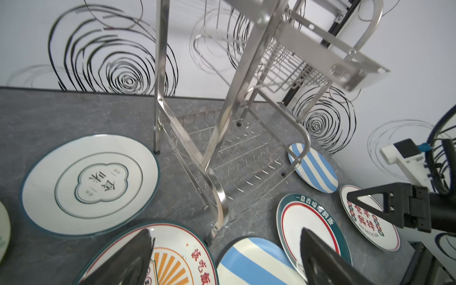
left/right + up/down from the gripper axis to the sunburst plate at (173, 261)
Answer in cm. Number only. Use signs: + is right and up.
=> (-8.9, -19.8)
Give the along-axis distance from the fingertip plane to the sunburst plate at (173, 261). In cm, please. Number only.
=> 9.8
